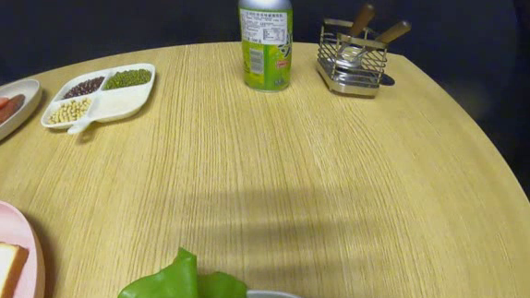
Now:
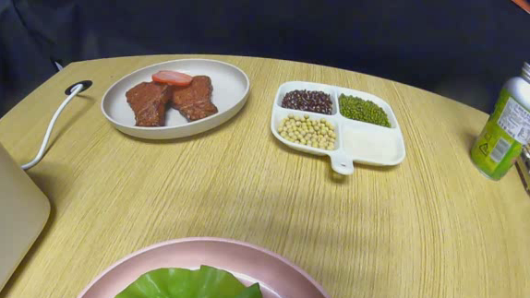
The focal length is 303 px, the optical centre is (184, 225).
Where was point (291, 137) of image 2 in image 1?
[53, 121]
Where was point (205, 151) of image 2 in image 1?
[3, 151]
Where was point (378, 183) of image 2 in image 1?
[121, 131]
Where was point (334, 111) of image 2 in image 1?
[99, 88]
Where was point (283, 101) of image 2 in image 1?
[64, 95]
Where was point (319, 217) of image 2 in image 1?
[61, 172]
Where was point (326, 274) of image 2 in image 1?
[56, 211]
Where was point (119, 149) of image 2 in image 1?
out of view
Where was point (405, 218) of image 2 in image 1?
[138, 151]
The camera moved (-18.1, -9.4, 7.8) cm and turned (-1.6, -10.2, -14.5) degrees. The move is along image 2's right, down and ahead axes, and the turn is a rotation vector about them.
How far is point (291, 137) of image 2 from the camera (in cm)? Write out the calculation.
In image 1: (53, 121)
Lens distortion: too large to triangulate
Depth by eye ~ 30.5 cm
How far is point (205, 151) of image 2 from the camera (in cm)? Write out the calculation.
In image 1: (3, 151)
Lens distortion: too large to triangulate
Depth by eye ~ 33.4 cm
